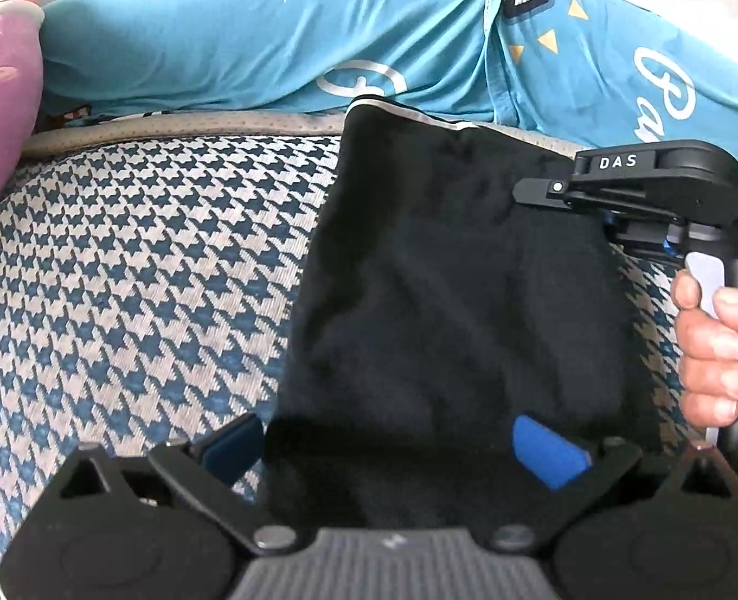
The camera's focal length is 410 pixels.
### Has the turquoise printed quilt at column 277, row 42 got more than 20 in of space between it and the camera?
No.

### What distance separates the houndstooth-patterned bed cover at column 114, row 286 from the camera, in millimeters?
Roughly 211 mm from the viewpoint.

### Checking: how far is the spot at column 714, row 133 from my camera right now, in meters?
Maybe 0.280 m.

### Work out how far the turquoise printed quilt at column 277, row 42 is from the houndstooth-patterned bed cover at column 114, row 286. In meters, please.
About 0.246 m apart.

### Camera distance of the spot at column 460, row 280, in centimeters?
Estimated at 19.7 cm.

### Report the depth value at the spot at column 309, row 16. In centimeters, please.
Looks like 28.6 cm.

